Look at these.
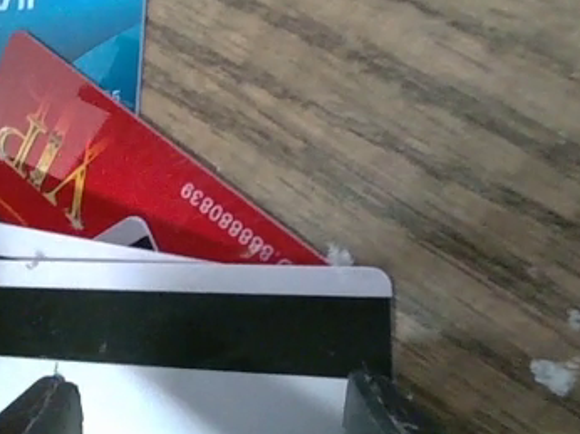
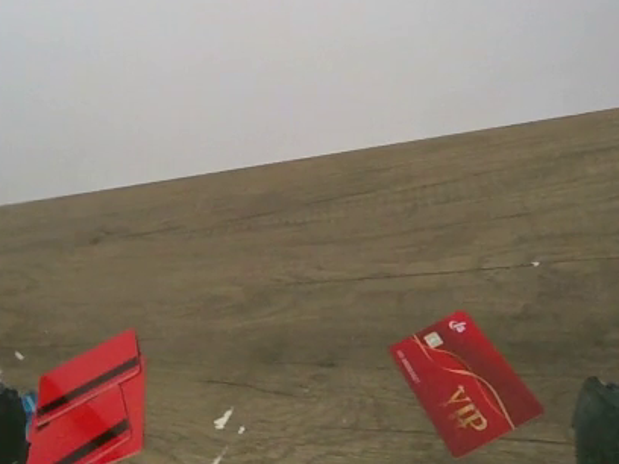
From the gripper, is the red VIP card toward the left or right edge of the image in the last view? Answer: Right
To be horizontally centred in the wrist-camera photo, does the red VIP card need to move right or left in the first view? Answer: Right
